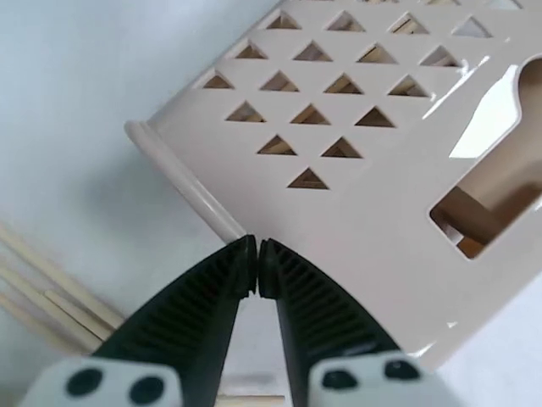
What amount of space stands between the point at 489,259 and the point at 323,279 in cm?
7.7

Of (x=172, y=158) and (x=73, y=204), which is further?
(x=73, y=204)

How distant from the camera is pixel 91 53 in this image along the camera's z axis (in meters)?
0.202

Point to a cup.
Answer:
(491, 199)

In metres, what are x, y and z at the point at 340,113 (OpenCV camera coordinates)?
(0.029, -0.033, 0.149)

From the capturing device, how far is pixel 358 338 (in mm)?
87

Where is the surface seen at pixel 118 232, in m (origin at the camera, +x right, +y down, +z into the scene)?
(-0.073, 0.018, 0.192)

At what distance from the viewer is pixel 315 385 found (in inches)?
2.87

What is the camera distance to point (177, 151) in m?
0.148

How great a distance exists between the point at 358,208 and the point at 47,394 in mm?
113

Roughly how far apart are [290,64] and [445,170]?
0.239 feet

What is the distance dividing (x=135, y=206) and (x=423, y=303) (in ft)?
0.454

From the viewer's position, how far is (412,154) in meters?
0.149

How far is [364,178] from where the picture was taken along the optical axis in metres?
0.148

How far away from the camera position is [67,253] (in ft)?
0.626

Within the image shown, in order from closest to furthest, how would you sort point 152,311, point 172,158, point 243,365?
1. point 152,311
2. point 172,158
3. point 243,365

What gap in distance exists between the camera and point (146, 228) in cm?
19.3

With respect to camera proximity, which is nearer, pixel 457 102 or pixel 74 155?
pixel 457 102
